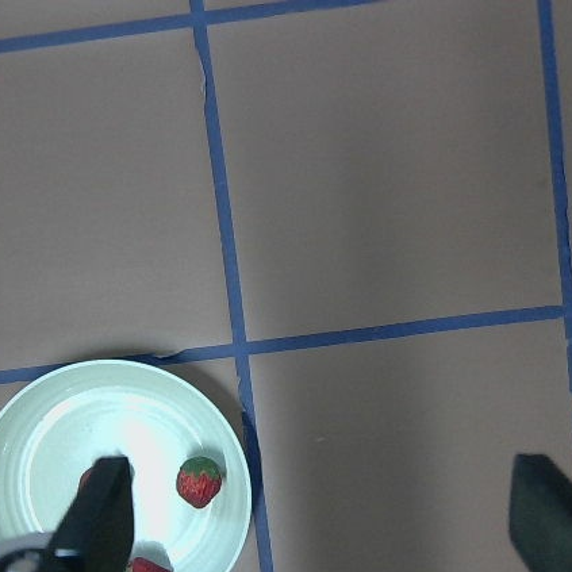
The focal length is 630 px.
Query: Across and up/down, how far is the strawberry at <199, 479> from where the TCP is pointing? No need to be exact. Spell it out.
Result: left: sixty-nine millimetres / down: one hundred twenty-five millimetres
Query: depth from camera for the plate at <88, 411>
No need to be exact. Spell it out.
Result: four hundred fifty-eight millimetres
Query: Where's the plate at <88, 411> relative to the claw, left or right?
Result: left
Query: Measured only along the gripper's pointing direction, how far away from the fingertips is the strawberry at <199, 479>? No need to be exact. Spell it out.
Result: two hundred fifty-six millimetres
